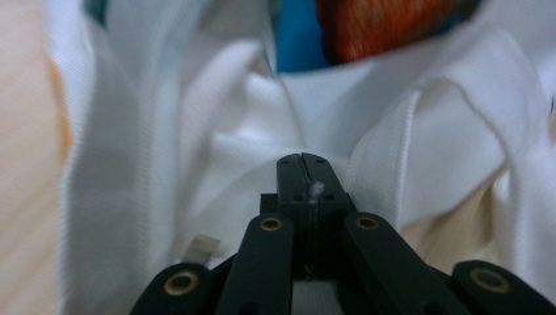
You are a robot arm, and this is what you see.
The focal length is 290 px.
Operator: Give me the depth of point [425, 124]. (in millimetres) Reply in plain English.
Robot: In this image, the depth of point [425, 124] is roughly 121 mm.
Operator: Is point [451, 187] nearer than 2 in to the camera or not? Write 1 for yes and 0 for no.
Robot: 0
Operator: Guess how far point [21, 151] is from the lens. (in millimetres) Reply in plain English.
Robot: From the lens, point [21, 151] is about 136 mm away.
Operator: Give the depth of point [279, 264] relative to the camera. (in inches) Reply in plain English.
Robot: From where the picture was taken, point [279, 264] is about 2 in away.
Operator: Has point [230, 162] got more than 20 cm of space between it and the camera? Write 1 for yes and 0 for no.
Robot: 0
